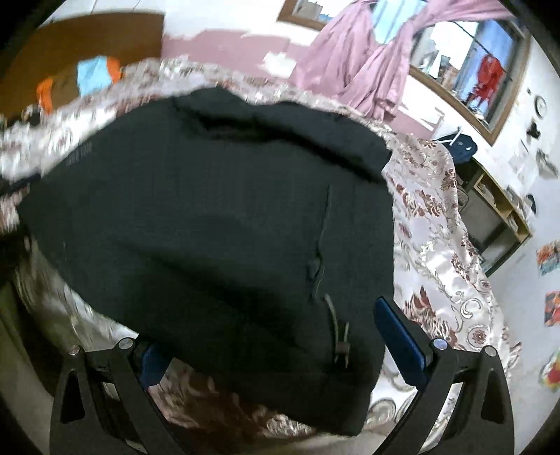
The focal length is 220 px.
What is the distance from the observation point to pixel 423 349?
0.060 metres

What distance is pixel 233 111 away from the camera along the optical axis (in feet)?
0.997

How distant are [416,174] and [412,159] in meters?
0.179

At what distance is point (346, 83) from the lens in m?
1.029

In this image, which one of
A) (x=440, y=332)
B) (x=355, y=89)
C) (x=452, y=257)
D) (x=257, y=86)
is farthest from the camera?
(x=355, y=89)

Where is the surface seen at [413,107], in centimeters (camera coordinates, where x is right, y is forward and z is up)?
(86.5, 103.4, 84.5)

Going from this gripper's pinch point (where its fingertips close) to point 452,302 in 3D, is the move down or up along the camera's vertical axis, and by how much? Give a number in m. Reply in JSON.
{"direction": "down", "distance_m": 0.107}

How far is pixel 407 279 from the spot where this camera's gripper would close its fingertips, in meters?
0.295

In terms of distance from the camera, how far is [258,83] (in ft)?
2.937

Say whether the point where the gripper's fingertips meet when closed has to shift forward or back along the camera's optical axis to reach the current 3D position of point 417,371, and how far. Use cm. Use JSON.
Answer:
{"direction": "back", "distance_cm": 7.3}

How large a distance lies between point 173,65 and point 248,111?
123.7 cm

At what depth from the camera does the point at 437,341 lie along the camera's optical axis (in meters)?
0.064

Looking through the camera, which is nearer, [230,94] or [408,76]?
[230,94]

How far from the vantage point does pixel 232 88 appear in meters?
0.624

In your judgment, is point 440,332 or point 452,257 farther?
point 452,257

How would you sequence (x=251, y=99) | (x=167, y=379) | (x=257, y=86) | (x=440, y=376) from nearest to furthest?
(x=440, y=376), (x=167, y=379), (x=251, y=99), (x=257, y=86)

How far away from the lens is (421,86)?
2.980 feet

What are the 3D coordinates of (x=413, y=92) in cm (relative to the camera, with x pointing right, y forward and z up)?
(84.8, 96.3, 92.5)

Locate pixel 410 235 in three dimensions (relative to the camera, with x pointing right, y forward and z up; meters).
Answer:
(0.310, 0.453, 0.003)

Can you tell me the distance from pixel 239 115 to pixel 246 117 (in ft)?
0.039

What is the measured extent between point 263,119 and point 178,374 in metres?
0.365

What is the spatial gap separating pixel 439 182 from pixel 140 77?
1.698 m

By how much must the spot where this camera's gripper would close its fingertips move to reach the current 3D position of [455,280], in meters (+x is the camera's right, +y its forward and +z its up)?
(0.403, 0.245, -0.067)

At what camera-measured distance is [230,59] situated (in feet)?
3.524

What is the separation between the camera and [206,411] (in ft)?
0.487

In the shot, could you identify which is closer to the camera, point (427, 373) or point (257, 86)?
point (427, 373)

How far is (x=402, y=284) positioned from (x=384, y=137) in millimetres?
967
